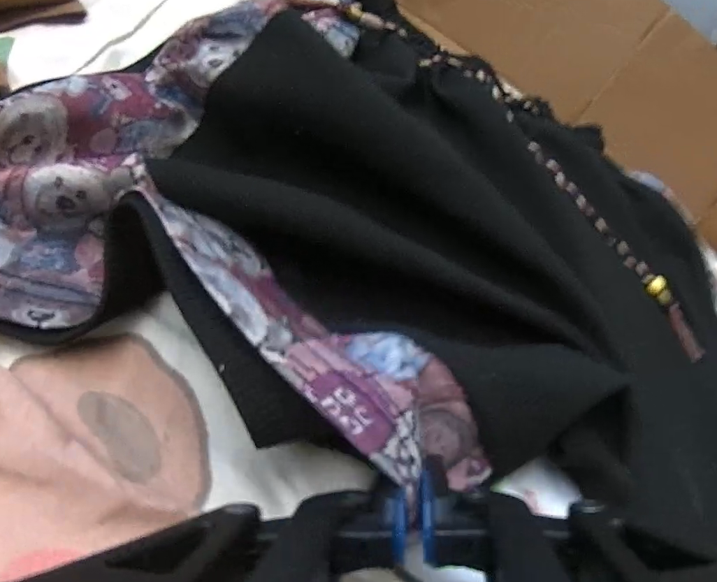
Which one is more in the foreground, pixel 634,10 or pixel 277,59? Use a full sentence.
Of pixel 634,10 and pixel 277,59, the one in front from the camera's view is pixel 277,59.
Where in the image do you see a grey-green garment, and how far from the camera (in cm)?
There isn't a grey-green garment in this view.
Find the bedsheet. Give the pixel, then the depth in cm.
14,415, 12.2 centimeters
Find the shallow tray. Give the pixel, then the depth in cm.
I don't see the shallow tray anywhere in the frame.
